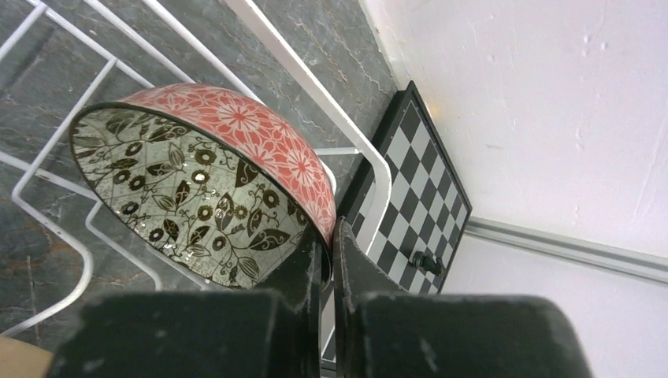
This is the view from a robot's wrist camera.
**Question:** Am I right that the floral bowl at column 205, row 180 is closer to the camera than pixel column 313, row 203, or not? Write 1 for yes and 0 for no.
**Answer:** 0

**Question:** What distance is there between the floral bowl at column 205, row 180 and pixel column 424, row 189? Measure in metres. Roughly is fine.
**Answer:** The distance separating the floral bowl at column 205, row 180 and pixel column 424, row 189 is roughly 0.32 metres.

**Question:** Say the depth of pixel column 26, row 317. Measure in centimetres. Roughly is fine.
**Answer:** The distance from the camera to pixel column 26, row 317 is 17 centimetres.

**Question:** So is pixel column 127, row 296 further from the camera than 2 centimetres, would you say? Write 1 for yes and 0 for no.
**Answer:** 1

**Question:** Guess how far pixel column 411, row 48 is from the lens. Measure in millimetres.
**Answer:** In this image, the depth of pixel column 411, row 48 is roughly 372 millimetres.

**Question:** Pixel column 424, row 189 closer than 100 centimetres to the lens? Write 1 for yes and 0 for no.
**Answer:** 1

